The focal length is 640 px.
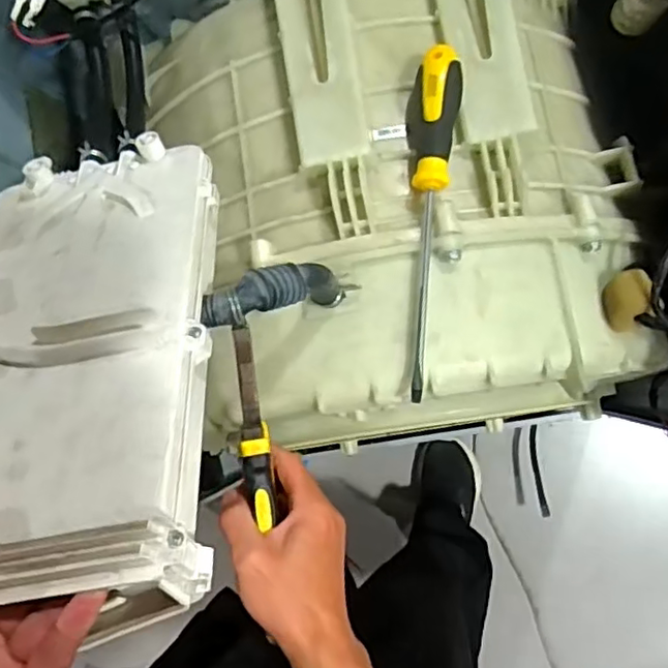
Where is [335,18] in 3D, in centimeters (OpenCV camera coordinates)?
(0.1, -22.8, 46.3)

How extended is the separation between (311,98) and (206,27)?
0.140 m

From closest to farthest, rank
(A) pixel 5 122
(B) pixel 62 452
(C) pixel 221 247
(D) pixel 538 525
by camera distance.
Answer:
(B) pixel 62 452
(C) pixel 221 247
(A) pixel 5 122
(D) pixel 538 525

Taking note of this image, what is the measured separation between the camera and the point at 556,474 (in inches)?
44.49

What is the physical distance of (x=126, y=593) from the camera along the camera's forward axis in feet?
1.097

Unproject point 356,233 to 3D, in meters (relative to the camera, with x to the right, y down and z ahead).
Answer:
(0.016, -0.071, 0.451)

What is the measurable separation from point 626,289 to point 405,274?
0.160 m

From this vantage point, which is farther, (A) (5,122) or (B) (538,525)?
(B) (538,525)

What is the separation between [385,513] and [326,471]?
0.137 metres

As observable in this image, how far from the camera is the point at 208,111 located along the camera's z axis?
52.0cm

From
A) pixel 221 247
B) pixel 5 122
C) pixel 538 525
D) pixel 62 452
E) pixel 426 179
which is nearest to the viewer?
pixel 62 452

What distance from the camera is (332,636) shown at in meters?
0.360

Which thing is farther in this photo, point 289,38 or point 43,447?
point 289,38

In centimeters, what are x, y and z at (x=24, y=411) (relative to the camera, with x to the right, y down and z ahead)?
(-15.8, 3.9, 32.7)

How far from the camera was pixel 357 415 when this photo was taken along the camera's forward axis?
18.75 inches

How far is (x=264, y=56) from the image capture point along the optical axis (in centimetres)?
49.7

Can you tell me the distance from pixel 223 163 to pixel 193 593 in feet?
1.075

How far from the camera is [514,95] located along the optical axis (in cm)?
45.4

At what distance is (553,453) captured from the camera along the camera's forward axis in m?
1.121

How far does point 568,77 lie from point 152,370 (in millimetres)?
423

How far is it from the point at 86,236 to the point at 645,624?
3.927 ft

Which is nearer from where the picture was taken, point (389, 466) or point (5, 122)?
point (5, 122)

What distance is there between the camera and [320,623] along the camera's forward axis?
0.360 meters
